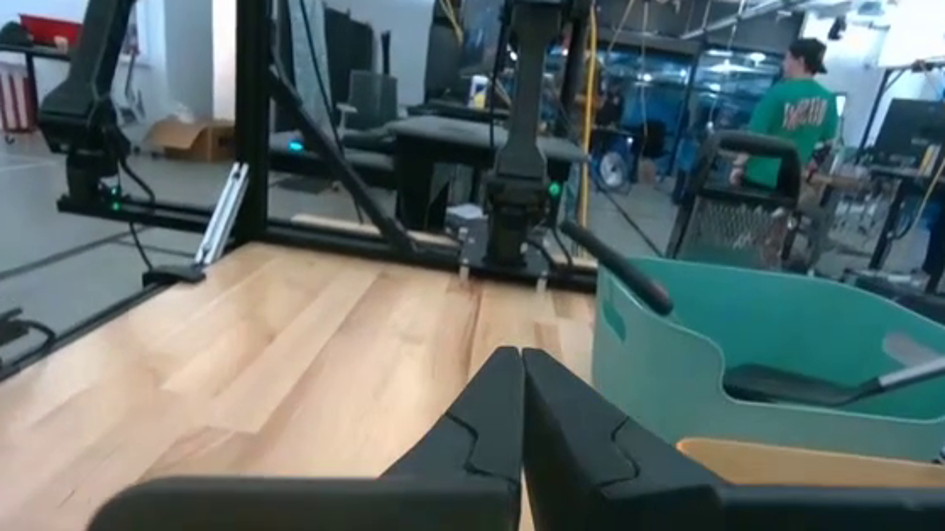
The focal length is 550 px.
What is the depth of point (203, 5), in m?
5.499
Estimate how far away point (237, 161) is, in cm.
73.9
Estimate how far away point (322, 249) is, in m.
0.779
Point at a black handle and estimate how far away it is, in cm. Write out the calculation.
Position in the image: (612, 259)
Endpoints: (567, 220), (670, 310)
Size in the image = √((670 - 567)² + (310 - 220)²) = 137 px
Physical size ≈ 11.6 cm
Distance from the camera = focal length · physical size / size in the image = 550 · 11.6 / 137 = 46.6 cm
